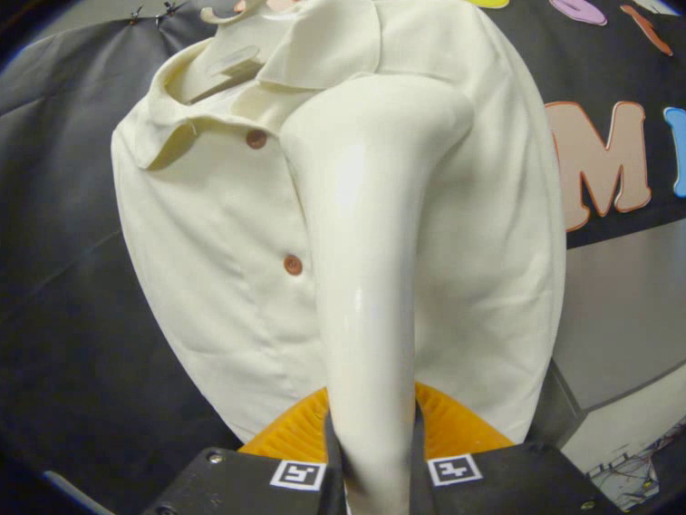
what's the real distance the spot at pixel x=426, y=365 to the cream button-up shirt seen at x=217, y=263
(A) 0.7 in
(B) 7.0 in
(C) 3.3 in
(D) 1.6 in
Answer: B
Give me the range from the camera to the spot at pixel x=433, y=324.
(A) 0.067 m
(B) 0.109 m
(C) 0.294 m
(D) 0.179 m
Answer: D
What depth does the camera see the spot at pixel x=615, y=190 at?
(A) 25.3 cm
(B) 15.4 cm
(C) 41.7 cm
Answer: C
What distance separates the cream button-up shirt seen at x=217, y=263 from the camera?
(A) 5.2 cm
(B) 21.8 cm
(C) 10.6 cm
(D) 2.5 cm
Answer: B
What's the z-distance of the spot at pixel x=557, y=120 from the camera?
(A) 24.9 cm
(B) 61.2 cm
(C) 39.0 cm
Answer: C
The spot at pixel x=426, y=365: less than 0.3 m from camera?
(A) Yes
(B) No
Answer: A
